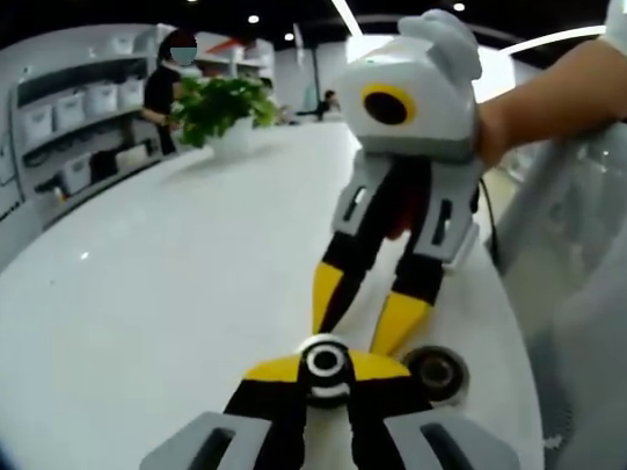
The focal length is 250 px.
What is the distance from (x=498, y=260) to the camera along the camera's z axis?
0.701 ft

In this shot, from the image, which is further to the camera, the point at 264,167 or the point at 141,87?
the point at 141,87

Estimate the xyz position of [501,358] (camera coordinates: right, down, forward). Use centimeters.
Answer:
(12.5, 8.1, 11.3)

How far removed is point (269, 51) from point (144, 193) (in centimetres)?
457.6

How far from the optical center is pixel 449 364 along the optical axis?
10.4 cm

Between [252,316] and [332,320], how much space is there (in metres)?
0.06

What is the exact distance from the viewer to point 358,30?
3555 millimetres

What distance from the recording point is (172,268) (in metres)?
0.24

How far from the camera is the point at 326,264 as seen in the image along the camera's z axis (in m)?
0.16

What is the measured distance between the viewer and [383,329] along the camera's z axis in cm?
12.0

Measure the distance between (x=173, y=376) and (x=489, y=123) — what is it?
28.9cm

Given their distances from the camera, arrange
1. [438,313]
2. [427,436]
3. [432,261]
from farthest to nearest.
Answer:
[438,313]
[432,261]
[427,436]

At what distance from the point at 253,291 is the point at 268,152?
65.4cm

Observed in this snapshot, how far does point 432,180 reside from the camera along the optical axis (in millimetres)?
128

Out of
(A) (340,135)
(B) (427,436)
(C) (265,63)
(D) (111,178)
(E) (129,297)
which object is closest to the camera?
(B) (427,436)

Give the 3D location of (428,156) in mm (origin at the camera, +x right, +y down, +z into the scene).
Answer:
(69, -48, 133)

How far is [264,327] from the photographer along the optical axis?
16.5 cm

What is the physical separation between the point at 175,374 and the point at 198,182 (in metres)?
0.51

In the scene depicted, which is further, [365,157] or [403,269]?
[365,157]

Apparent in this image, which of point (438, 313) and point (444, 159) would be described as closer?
point (444, 159)

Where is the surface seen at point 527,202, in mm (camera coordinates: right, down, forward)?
(226, -36, 186)

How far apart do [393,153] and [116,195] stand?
865 millimetres

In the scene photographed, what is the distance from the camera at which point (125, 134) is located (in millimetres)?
1915
